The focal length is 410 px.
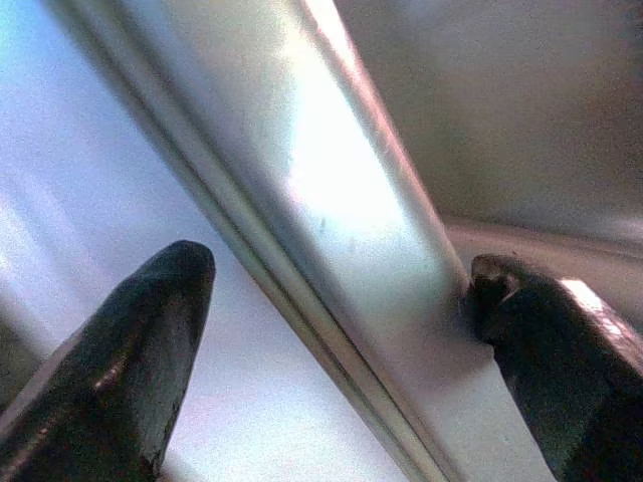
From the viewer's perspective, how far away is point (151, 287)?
71 millimetres

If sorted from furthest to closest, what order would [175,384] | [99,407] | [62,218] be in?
[62,218] → [175,384] → [99,407]

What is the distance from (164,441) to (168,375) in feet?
0.042

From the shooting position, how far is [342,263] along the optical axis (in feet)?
0.268

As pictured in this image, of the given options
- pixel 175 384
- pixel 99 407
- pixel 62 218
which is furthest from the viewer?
pixel 62 218

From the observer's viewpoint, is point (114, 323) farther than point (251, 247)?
No

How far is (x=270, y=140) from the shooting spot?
7.4 cm

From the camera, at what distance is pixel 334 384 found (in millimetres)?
97

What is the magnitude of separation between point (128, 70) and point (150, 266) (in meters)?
0.036

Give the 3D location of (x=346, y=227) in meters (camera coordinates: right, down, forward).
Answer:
(0.005, -0.002, 0.081)

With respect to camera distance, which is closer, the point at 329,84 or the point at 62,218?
the point at 329,84

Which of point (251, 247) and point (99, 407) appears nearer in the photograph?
point (99, 407)

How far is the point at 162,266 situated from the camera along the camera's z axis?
3.06 inches

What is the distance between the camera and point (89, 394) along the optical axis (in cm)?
5.5

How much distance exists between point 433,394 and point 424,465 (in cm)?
2.4

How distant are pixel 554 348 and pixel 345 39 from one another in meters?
0.067

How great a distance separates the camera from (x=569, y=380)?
0.065 metres

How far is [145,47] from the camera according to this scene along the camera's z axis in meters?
0.070

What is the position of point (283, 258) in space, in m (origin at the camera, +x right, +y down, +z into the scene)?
(-0.007, 0.004, 0.083)

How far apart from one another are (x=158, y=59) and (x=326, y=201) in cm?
3.9

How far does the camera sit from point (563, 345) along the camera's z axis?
6.6cm

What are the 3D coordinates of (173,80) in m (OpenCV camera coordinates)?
(-0.026, -0.028, 0.071)

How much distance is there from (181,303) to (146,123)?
35 mm
